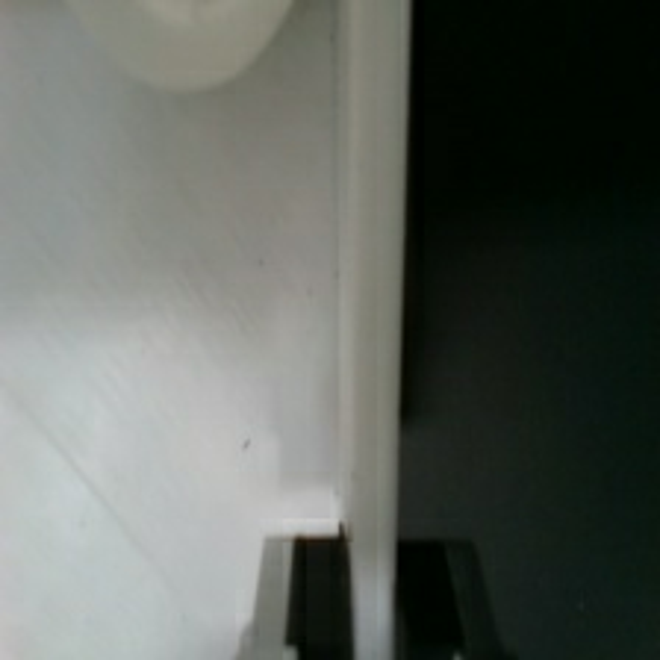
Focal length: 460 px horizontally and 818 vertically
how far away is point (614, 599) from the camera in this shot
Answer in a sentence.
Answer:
The distance from the camera to point (614, 599) comes out to 116mm.
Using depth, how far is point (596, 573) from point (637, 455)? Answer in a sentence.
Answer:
The actual distance between point (596, 573) and point (637, 455) is close to 19mm.
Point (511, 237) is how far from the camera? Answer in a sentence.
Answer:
As far as I can tell, point (511, 237) is 95mm from the camera.
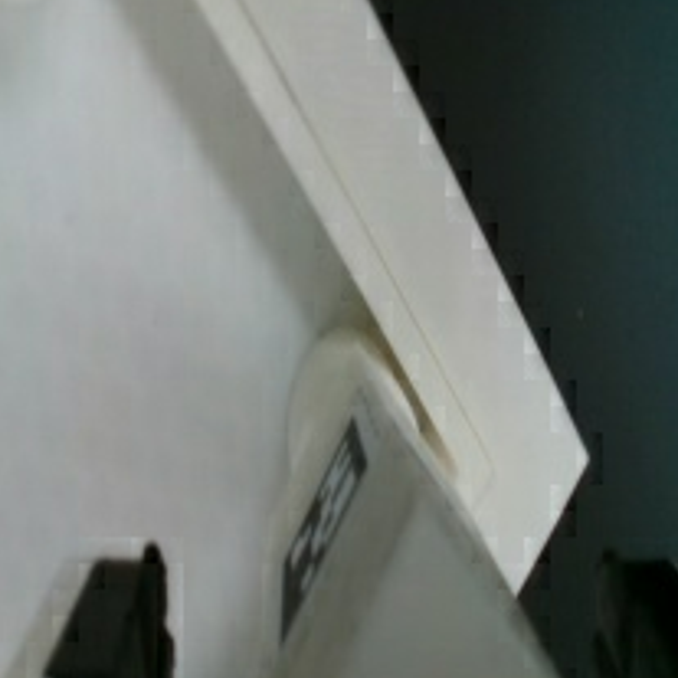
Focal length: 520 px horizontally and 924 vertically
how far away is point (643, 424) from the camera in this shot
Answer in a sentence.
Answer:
The distance from the camera to point (643, 424) comes out to 174mm.
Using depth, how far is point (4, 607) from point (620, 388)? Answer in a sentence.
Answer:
The actual distance between point (4, 607) and point (620, 388) is close to 188mm.
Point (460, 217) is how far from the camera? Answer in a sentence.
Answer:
As far as I can tell, point (460, 217) is 122mm from the camera.
